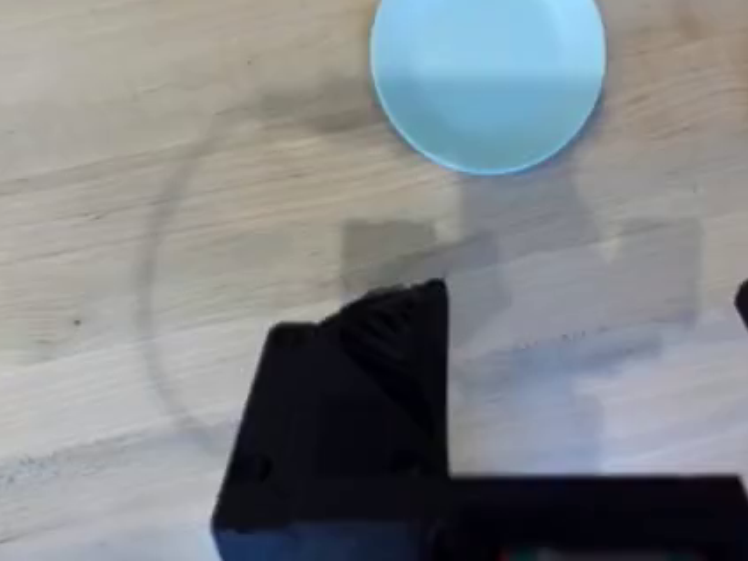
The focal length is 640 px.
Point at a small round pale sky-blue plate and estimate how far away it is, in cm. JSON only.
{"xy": [488, 52], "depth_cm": 31.7}
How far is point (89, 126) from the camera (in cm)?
31.4
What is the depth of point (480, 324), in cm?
34.0
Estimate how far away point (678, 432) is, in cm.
35.5
